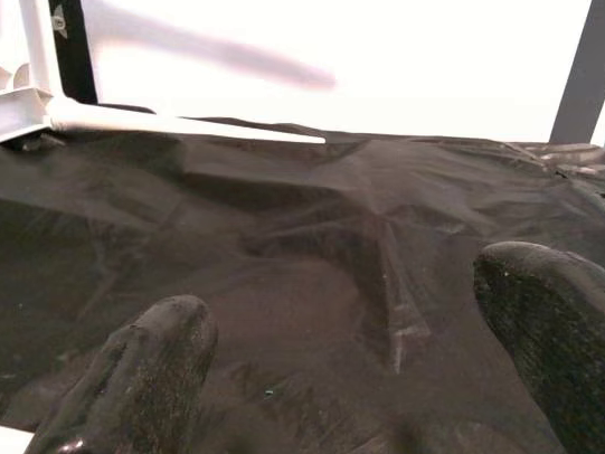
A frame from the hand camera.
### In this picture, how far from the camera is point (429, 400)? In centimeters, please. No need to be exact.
Relative to the camera, point (429, 400) sits at a depth of 20 cm.

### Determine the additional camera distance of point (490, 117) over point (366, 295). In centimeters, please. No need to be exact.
Along the optical axis, point (490, 117) is offset behind point (366, 295) by 39 cm.

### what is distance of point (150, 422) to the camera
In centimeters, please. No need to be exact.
Relative to the camera, point (150, 422) sits at a depth of 7 cm.

